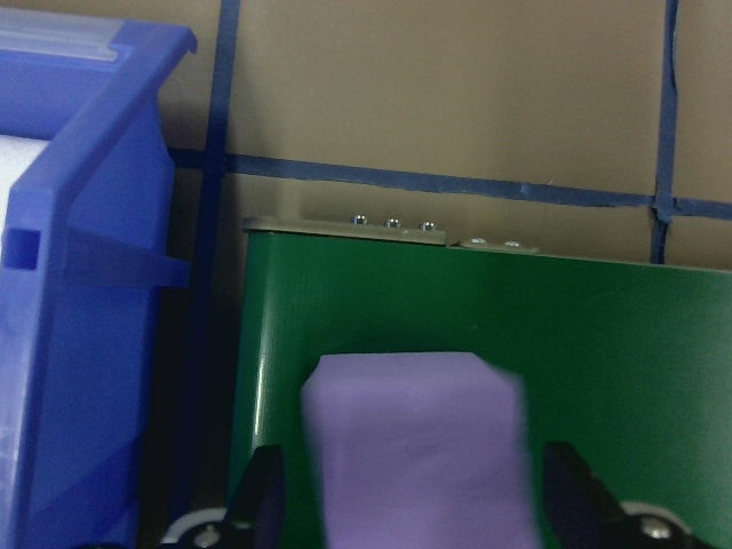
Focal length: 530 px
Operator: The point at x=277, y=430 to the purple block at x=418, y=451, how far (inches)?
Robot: 2.2 inches
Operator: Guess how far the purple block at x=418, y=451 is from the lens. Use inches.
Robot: 7.1 inches
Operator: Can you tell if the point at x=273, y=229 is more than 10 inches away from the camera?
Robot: no
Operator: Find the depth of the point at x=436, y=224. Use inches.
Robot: 11.0 inches
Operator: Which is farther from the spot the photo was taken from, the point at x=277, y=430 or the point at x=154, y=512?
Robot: the point at x=154, y=512
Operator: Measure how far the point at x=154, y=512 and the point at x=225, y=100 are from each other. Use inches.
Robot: 8.4 inches
